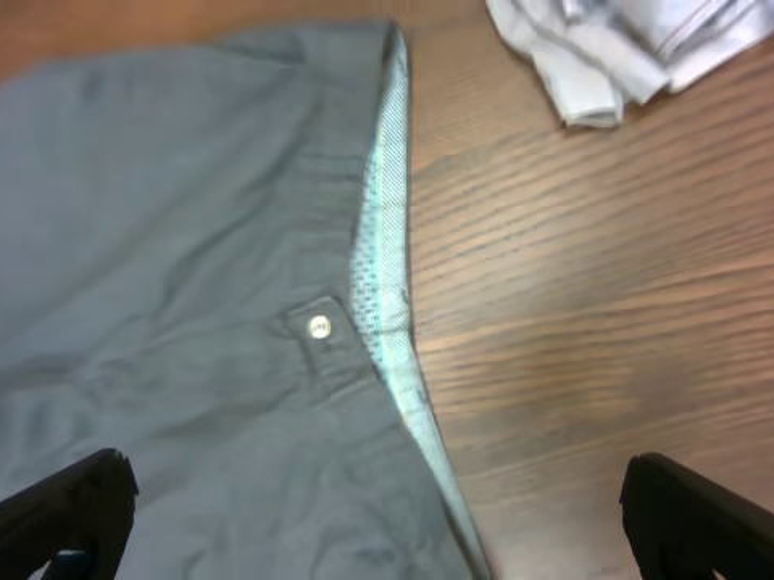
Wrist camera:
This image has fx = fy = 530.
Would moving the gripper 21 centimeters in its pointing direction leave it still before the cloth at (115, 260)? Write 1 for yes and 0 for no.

1

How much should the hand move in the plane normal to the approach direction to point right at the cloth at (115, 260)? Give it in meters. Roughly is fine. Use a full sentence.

The in-plane displacement from the gripper axis to the cloth at (115, 260) amounts to 0.22 meters to the left and 0.08 meters down.

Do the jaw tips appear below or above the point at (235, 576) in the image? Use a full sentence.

The jaw tips appear above the point at (235, 576) in the image.

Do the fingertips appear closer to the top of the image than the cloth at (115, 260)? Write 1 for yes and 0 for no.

0.

